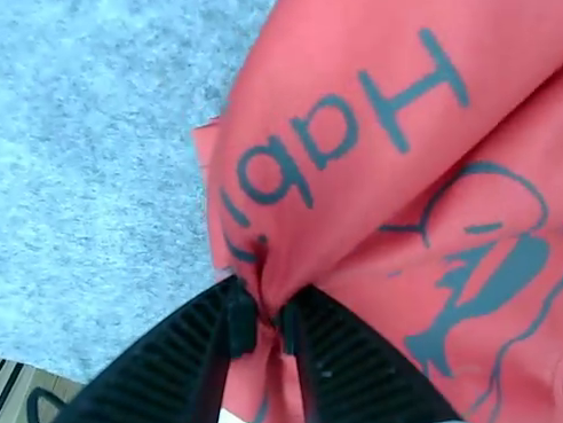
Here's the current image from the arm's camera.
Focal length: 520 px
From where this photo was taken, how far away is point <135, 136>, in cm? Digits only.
15.7
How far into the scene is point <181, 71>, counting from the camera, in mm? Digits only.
145
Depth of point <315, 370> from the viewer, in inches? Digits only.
3.8
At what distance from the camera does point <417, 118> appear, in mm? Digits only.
128
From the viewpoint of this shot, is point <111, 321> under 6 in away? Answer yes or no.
No.
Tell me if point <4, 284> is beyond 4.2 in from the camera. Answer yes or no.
Yes.
